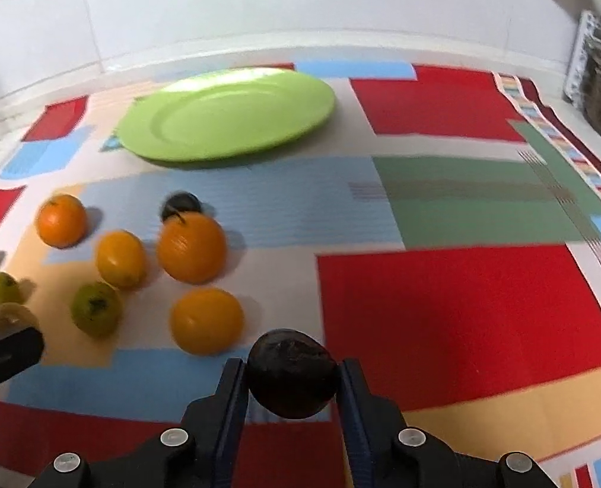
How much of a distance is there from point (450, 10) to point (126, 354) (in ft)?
1.735

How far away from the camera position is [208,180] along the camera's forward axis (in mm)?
276

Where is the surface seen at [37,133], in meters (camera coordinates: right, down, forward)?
(-0.350, -0.156, 0.382)

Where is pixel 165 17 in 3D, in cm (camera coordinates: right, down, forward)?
(-17.2, -30.1, 38.9)

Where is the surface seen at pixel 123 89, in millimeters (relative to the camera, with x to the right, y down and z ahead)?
(-239, -216, 427)

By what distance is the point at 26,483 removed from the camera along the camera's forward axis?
0.365 ft

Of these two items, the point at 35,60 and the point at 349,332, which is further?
the point at 35,60

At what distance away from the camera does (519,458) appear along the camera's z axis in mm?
58

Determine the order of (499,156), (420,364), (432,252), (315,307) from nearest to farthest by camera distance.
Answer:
1. (420,364)
2. (315,307)
3. (432,252)
4. (499,156)

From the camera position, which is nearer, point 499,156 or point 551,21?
point 499,156

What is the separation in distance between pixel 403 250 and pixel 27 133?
0.489 m

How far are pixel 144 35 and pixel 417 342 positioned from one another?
0.485m

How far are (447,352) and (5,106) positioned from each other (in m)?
0.671

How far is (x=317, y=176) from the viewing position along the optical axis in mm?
273

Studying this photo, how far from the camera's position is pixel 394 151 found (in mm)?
300

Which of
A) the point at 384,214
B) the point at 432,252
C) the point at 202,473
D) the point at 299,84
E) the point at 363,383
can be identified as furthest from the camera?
the point at 299,84

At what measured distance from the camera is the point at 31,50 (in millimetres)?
377

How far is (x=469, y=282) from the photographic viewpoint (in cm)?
19.7

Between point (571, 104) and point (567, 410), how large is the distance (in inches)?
21.00

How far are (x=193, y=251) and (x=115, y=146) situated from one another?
0.753ft

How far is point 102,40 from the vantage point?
1.295ft

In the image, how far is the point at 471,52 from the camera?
1.400 feet

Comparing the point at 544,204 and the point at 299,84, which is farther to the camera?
the point at 299,84
